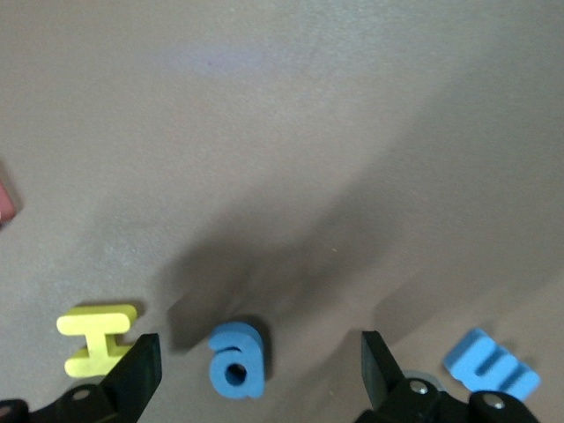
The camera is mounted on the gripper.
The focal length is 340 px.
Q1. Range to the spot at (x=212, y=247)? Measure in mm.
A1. around 149 mm

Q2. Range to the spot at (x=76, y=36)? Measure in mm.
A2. around 134 mm

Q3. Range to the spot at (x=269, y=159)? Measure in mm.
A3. around 143 mm

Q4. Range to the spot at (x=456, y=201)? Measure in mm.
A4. around 146 mm

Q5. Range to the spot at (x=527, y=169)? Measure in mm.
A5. around 144 mm

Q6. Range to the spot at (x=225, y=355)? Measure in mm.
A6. around 152 mm

